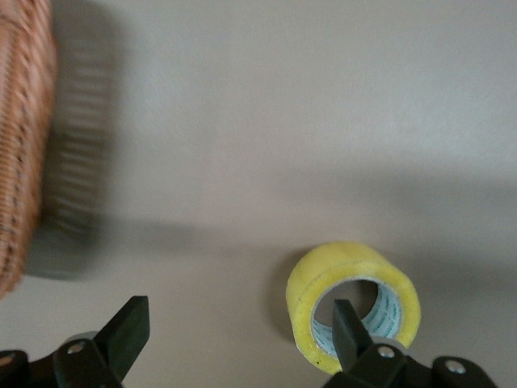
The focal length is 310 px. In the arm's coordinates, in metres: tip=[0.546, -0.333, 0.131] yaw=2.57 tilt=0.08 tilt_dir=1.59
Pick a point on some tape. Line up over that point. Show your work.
Tape: pixel (333, 264)
Going straight down, the gripper lands at: (243, 241)
Gap right in the image: about 0.076 m
Gap up in the image: about -0.012 m
Image right, in the arm's axes = (cos(yaw), sin(yaw)) = (cos(2.57), sin(2.57)) = (-0.841, 0.541)
Image up, in the arm's axes = (-sin(yaw), cos(yaw)) = (-0.541, -0.841)
Move = gap right * image right + gap up * image up = 0.076 * (-0.841, 0.541) + (-0.012) * (-0.541, -0.841) = (-0.057, 0.051) m
New position = tip + move = (0.546, -0.333) + (-0.057, 0.051) = (0.489, -0.282) m
Distance to move = sqrt((-0.057)^2 + 0.051^2) = 0.076 m
Lined up to begin with (within 0.02 m)? 0.076 >= 0.02, so no
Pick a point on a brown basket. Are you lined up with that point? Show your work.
Brown basket: pixel (27, 48)
Going straight down, the gripper lands at: (243, 241)
Gap right in the image: about -0.132 m
Gap up in the image: about 0.154 m
Image right, in the arm's axes = (cos(yaw), sin(yaw)) = (cos(2.57), sin(2.57)) = (-0.841, 0.541)
Image up, in the arm's axes = (-sin(yaw), cos(yaw)) = (-0.541, -0.841)
Move = gap right * image right + gap up * image up = -0.132 * (-0.841, 0.541) + 0.154 * (-0.541, -0.841) = (0.028, -0.201) m
New position = tip + move = (0.546, -0.333) + (0.028, -0.201) = (0.574, -0.534) m
Distance to move = sqrt(0.028^2 + (-0.201)^2) = 0.203 m
Lined up (within 0.02 m)? 0.203 >= 0.02, so no
